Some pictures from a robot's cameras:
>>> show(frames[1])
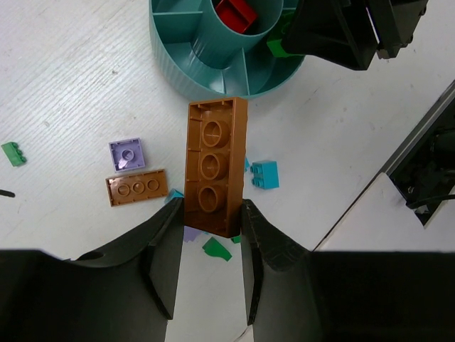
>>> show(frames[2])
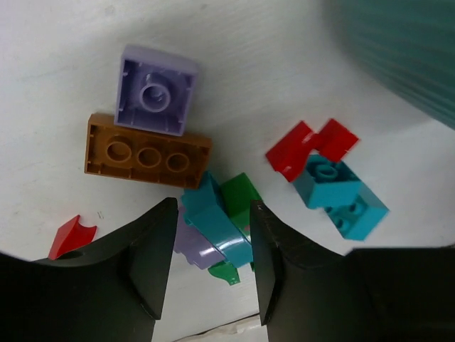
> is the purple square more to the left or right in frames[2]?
left
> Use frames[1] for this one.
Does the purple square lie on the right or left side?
left
